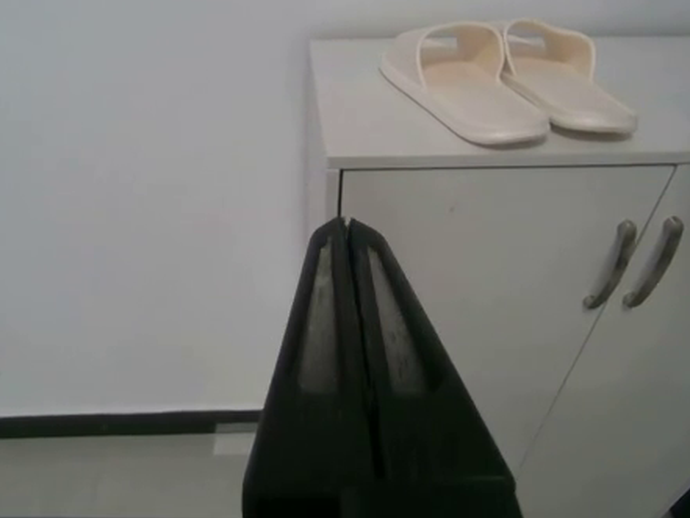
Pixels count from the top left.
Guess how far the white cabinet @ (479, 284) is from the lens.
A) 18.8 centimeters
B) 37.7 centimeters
B) 37.7 centimeters
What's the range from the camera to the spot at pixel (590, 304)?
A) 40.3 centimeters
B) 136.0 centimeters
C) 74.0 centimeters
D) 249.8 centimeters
A) 40.3 centimeters
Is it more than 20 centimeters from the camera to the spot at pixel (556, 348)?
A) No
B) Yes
B) Yes
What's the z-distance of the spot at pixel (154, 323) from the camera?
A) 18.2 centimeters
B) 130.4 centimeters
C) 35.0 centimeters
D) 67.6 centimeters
D) 67.6 centimeters
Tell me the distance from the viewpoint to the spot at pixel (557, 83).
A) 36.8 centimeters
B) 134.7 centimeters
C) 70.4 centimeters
A) 36.8 centimeters
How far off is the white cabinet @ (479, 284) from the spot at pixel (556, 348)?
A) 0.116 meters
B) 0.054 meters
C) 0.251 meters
A) 0.116 meters
